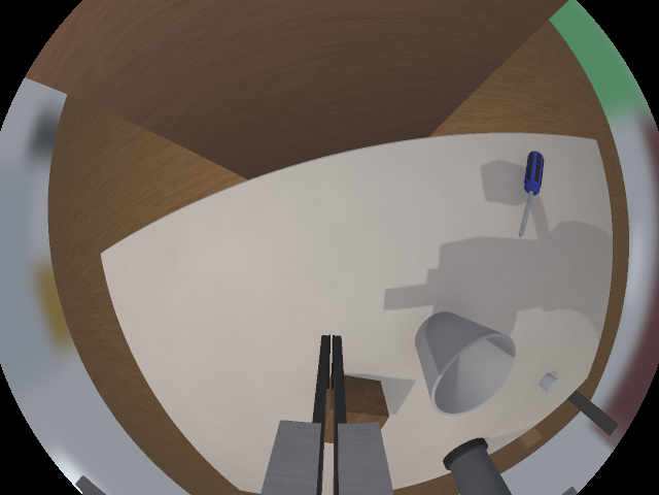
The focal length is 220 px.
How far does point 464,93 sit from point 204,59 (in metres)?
0.798

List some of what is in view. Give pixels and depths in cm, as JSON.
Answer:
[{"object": "screwdriver", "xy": [531, 183], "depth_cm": 16.4}, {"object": "block", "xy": [358, 403], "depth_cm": 16.6}, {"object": "cup", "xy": [469, 369], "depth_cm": 16.2}]

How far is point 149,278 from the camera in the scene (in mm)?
211

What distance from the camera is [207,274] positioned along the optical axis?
0.206 metres

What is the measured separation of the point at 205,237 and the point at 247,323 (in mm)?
100

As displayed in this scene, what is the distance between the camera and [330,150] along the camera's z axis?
3.138ft

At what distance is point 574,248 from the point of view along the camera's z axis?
0.600 feet

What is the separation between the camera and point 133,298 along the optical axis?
0.216 m

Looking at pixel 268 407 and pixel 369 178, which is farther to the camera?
pixel 268 407

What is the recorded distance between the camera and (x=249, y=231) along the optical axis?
20.0cm

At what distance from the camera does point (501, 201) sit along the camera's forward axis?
0.610 ft

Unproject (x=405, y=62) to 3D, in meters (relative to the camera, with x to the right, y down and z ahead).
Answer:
(0.190, -0.464, 0.383)

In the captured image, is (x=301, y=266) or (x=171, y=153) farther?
(x=171, y=153)

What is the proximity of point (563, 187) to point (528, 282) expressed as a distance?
163 mm

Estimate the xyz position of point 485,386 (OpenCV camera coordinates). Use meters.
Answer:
(0.142, 0.126, 0.134)

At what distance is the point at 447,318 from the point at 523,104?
2049 millimetres

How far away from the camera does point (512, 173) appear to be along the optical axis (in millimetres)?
182

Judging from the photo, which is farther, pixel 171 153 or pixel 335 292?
pixel 171 153
